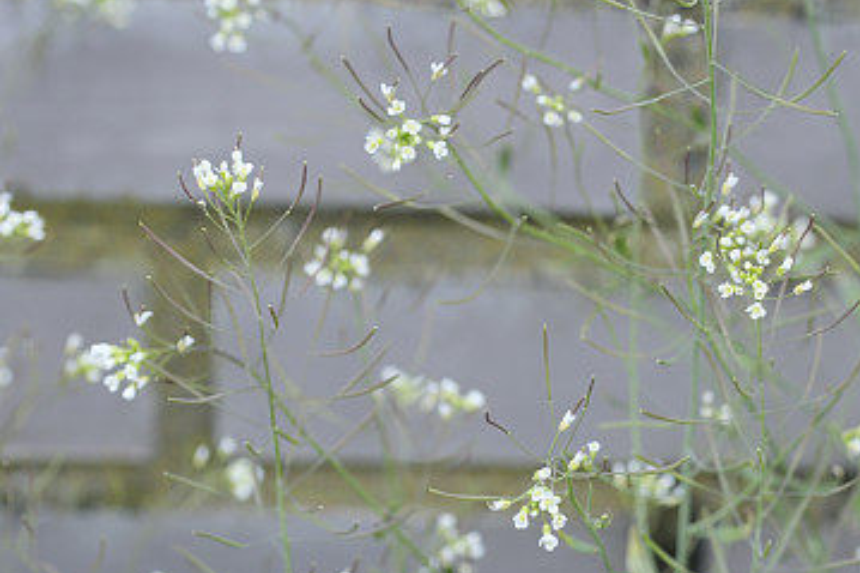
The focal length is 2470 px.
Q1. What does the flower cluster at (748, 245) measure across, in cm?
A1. 1.8

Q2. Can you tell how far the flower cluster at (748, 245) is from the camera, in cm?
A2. 41.2

